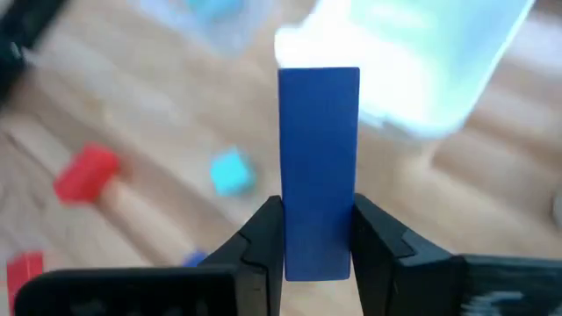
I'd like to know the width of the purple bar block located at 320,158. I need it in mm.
24 mm

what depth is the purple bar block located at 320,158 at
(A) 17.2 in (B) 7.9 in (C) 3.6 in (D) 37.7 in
(C)

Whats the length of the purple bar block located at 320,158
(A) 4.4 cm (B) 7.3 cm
(B)

